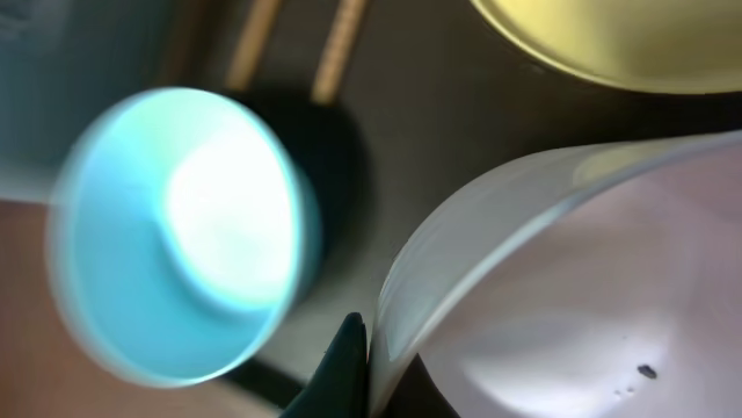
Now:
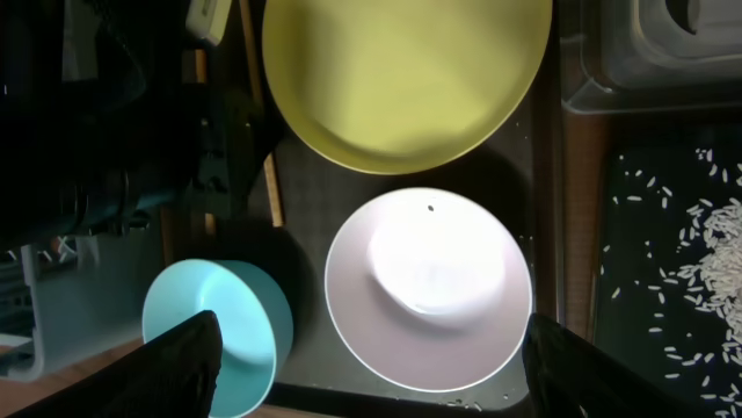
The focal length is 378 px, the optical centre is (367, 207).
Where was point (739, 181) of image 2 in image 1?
out of view
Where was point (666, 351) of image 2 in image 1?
out of view
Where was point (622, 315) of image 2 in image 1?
out of view
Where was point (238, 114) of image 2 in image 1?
moved
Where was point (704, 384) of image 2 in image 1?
out of view
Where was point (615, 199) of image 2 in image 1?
out of view
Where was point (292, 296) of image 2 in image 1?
[324, 225]
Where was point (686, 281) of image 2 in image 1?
out of view
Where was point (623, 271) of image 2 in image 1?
out of view
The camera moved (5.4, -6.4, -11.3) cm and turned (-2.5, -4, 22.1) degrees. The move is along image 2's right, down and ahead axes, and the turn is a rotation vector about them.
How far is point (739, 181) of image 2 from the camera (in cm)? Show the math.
In image 1: out of view, so can't triangulate
Depth by eye ≈ 20.2 cm
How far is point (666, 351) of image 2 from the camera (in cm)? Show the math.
In image 1: out of view, so can't triangulate
Depth by eye ≈ 22.0 cm
